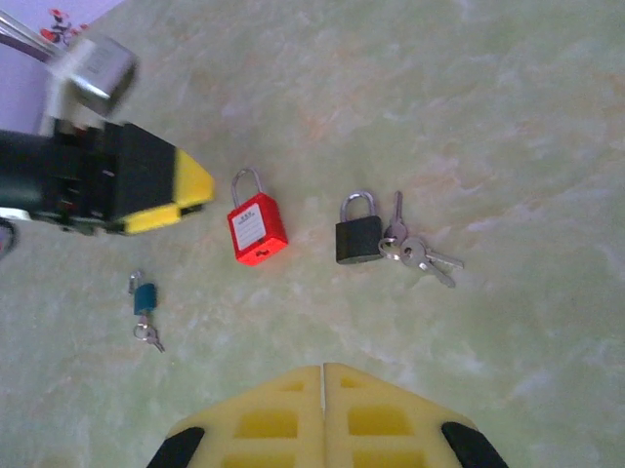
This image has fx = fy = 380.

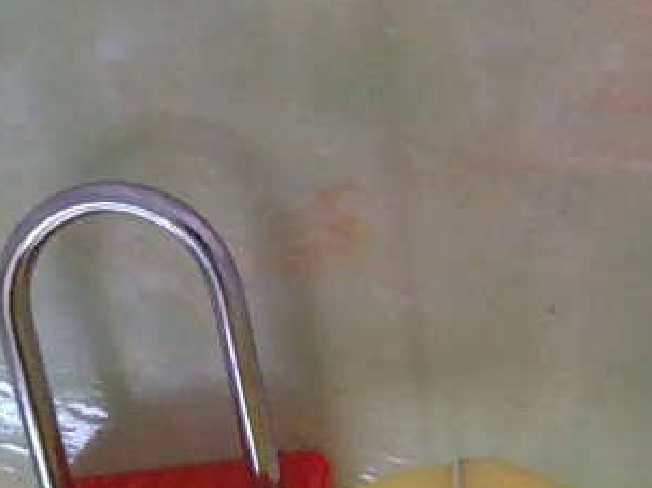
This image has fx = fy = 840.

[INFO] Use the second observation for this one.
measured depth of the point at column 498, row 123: 102 millimeters
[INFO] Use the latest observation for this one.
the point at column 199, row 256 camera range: 112 millimeters
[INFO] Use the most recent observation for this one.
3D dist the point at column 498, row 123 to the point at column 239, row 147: 33 millimeters
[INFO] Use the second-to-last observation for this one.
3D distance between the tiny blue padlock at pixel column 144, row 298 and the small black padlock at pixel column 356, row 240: 223 millimeters
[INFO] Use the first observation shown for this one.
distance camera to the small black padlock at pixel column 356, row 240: 253 millimeters
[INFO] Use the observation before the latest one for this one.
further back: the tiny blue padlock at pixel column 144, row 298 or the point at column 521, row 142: the tiny blue padlock at pixel column 144, row 298
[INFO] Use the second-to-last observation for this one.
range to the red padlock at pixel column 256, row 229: 292 millimeters
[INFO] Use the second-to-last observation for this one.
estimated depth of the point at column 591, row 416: 175 millimeters
